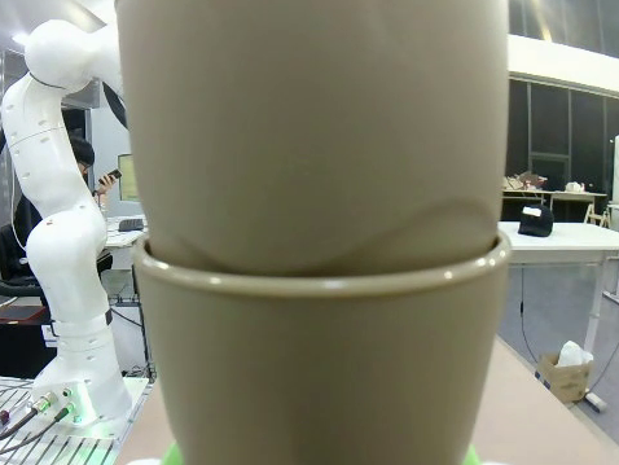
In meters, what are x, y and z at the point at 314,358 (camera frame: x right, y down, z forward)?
(0.001, 0.019, 0.069)

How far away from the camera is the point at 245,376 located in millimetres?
76

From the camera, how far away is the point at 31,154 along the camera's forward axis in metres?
0.643

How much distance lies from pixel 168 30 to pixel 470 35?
46 millimetres

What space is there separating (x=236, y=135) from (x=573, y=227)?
2.555 metres

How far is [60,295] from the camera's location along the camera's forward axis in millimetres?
699

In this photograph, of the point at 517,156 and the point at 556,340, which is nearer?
the point at 556,340

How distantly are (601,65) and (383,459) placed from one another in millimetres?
7081

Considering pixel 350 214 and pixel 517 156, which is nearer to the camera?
pixel 350 214

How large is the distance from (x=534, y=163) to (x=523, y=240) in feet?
15.543

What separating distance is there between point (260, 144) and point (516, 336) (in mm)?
3409

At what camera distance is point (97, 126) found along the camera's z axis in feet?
17.347

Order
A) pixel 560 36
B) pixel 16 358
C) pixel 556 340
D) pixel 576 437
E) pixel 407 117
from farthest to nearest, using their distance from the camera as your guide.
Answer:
pixel 560 36
pixel 556 340
pixel 16 358
pixel 576 437
pixel 407 117

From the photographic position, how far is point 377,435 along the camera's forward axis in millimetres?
72

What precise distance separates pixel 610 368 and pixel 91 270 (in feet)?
9.506

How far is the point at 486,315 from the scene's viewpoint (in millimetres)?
81

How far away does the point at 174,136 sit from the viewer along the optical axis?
0.226 ft

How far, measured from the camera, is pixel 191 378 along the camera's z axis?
0.267ft

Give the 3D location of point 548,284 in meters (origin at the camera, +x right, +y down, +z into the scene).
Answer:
(2.388, 0.469, 4.191)

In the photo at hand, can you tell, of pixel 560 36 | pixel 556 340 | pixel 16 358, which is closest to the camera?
pixel 16 358

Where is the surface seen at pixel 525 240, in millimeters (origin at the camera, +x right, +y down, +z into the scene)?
(903, 18, 1802)

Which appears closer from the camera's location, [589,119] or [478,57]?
[478,57]

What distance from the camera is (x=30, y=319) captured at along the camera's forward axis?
6.483ft
